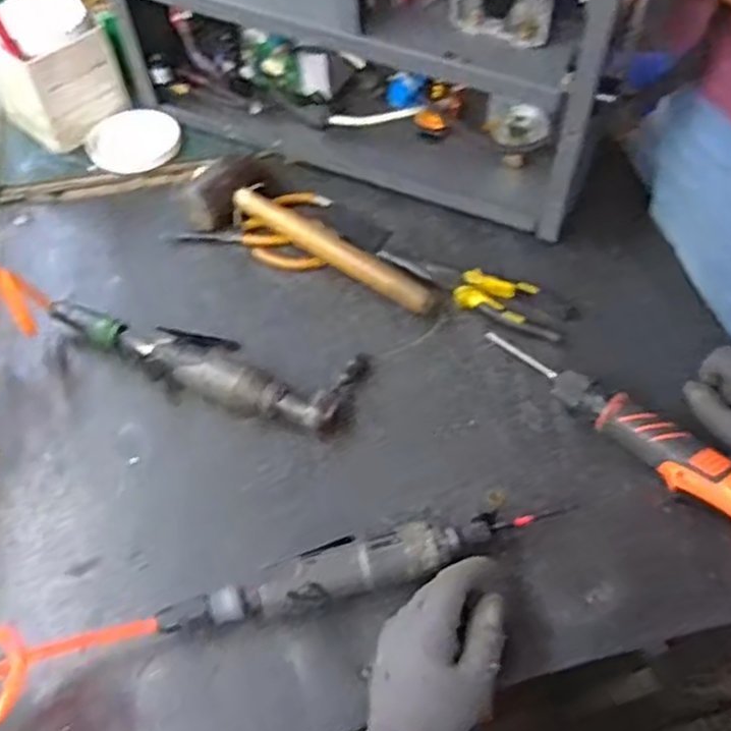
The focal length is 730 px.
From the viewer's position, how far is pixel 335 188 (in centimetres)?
83.5

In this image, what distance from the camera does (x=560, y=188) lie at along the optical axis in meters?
0.715

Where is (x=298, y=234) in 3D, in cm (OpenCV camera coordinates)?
(-6.8, -13.4, 75.7)

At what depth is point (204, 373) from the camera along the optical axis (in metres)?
0.654

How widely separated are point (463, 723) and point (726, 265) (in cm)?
45.2

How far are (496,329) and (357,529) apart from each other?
9.47 inches

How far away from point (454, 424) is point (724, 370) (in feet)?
0.787

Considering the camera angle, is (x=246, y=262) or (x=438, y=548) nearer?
(x=438, y=548)

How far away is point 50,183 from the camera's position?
2.756ft

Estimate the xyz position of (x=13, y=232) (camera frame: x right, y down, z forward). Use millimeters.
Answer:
(-380, -143, 814)

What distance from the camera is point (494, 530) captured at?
0.570 m

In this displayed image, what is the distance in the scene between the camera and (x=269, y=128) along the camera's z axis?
2.784 feet

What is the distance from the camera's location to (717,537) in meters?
0.572

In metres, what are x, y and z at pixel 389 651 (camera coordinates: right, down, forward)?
(0.016, 0.193, 0.488)

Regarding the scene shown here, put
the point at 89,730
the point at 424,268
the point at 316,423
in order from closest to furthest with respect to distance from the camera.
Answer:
the point at 89,730 < the point at 316,423 < the point at 424,268

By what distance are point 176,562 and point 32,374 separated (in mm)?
249

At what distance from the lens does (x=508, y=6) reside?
25.41 inches

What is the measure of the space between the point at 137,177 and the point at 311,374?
337 millimetres

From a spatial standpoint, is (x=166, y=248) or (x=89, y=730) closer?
(x=89, y=730)

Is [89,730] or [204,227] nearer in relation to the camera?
[89,730]

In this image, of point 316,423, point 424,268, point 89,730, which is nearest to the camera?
point 89,730

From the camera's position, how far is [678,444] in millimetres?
591

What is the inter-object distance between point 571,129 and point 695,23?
12.5cm
